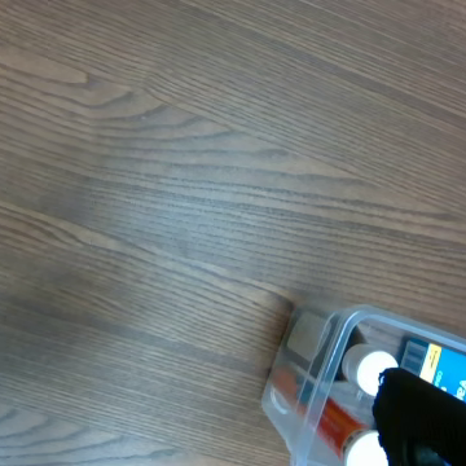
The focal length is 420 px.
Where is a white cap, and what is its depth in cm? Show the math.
Position in the image: (366, 361)
Endpoints: (354, 382), (379, 349)
Size in pixels = √((379 − 354)² + (382 − 349)²) = 41 px
True size ≈ 2.7 cm
Distance = focal length × true size ÷ size in pixels = 420 × 2.7 ÷ 41 = 27.7 cm
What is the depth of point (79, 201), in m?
0.350
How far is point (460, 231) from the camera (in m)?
0.409
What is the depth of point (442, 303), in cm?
40.7
